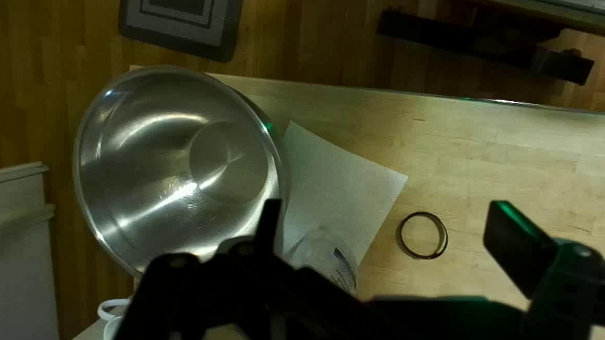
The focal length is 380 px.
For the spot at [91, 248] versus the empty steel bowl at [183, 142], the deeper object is the spot at [91, 248].
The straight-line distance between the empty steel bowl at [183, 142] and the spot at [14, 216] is 1.64 metres.
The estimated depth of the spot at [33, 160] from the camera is 1.89 metres.
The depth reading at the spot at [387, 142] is 0.48 metres.
